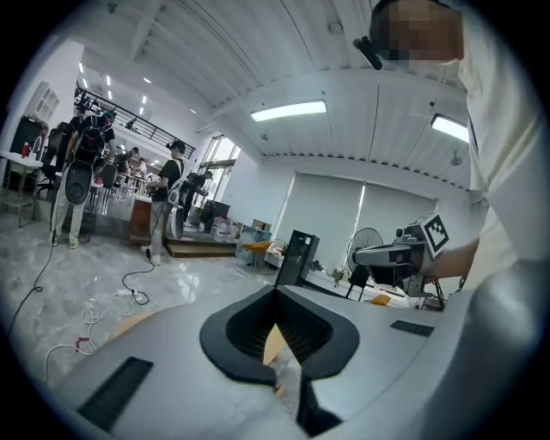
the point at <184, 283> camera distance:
1.4 meters
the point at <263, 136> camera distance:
2.3 meters
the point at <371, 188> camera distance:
2.6 meters
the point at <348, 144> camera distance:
2.2 meters
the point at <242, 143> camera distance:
3.2 meters
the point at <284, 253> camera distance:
3.2 meters
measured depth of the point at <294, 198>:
3.5 meters
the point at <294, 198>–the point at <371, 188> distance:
2.0 meters
